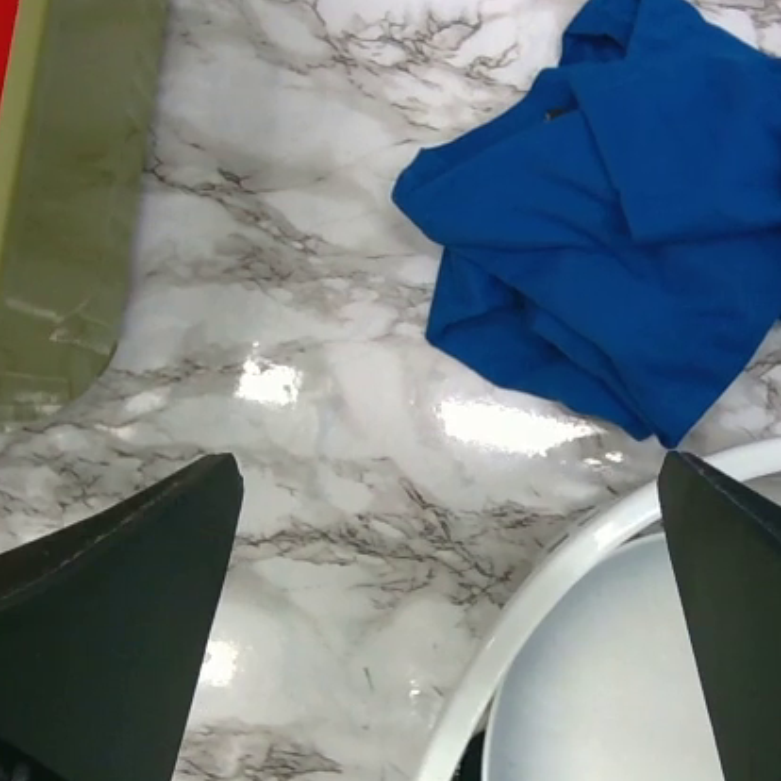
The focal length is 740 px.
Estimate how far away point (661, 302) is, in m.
0.376
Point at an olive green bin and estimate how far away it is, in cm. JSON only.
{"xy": [25, 346], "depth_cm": 29.4}
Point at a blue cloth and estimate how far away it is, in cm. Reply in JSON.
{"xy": [670, 200], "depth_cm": 35.2}
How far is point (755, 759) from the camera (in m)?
0.101
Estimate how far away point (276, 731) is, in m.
0.387
